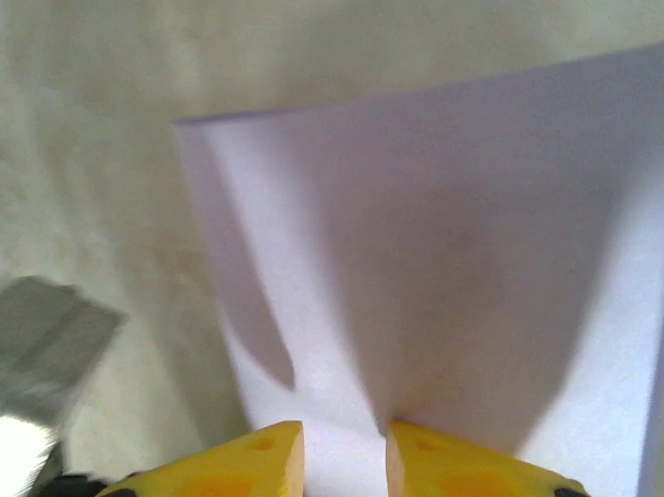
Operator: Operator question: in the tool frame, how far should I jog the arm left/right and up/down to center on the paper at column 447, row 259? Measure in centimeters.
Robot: right 2.1 centimetres / up 3.5 centimetres
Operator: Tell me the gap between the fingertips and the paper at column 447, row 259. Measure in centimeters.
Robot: 4.4 centimetres
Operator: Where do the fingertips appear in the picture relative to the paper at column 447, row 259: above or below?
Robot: below
